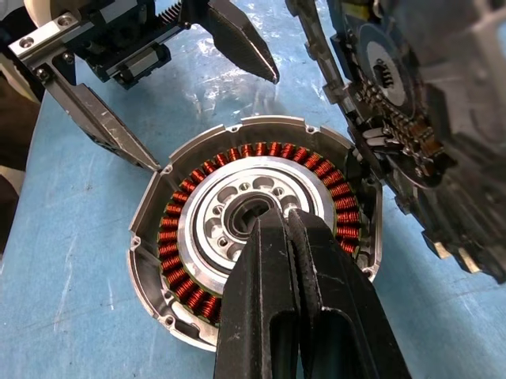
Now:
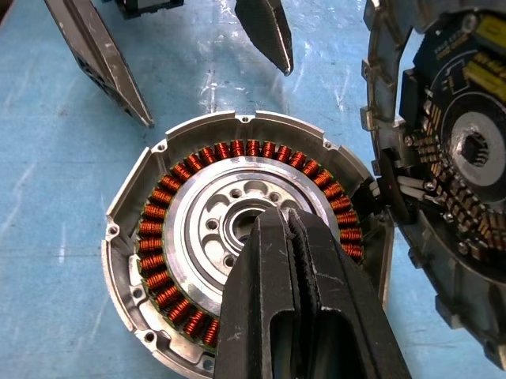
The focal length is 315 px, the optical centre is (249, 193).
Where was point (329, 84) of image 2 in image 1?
[305, 81]
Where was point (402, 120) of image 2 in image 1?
[349, 81]
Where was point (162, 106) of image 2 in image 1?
[165, 154]
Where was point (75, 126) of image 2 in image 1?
[100, 195]
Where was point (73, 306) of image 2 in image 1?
[130, 344]
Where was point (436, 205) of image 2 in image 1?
[397, 145]
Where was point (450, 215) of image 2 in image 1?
[406, 148]
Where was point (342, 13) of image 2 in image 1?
hidden
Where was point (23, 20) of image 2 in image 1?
[47, 128]
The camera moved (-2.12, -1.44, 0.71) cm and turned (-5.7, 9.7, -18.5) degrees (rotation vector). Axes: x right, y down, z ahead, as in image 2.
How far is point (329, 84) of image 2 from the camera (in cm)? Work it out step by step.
Match in image 1: (305, 81)
Lens distortion: small
With the camera's turn undone = (305, 81) rotated by (5.7, -9.7, 18.5) degrees = (291, 64)
Parallax in x = 291 − 329 = -38 px
Pixels from centre = 291 − 249 = 42 px
Depth = (focal length × move right − pixels from centre × move ahead) ÷ parallax = (315 × (-2.12) − 42 × 0.71) ÷ (-38) = (-667.8 − 29.82) ÷ (-38) = -697.62 ÷ (-38) = 18.4 cm
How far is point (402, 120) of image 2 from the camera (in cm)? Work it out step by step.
Match in image 1: (349, 81)
Lens distortion: small
With the camera's turn undone = (349, 81) rotated by (5.7, -9.7, 18.5) degrees = (331, 80)
Parallax in x = 331 − 402 = -71 px
Pixels from centre = 331 − 249 = 82 px
Depth = (focal length × move right − pixels from centre × move ahead) ÷ parallax = (315 × (-2.12) − 82 × 0.71) ÷ (-71) = (-667.8 − 58.22) ÷ (-71) = -726.02 ÷ (-71) = 10.2 cm
